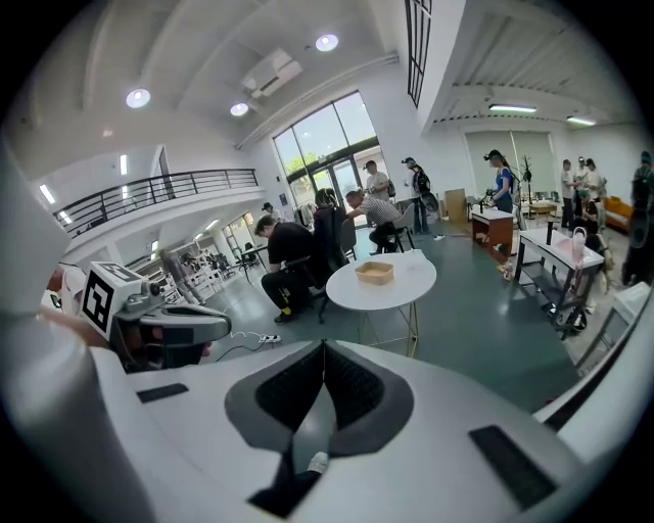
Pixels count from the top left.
Which is further off, the spot at (312, 175) or the spot at (420, 233)?
Answer: The spot at (312, 175).
distance the spot at (433, 217) and the spot at (420, 233)
Roughly is fine.
Answer: 4 feet.
what is distance between the spot at (465, 239) and the spot at (200, 162)
Roughly is fine.
Answer: 23 feet.
How far back from the lens is the spot at (200, 162)? Roughly is fine.
Answer: 11 feet.
Estimate the distance that separates the spot at (405, 323) and the spot at (312, 175). Roughly is fine.
Answer: 17 feet.
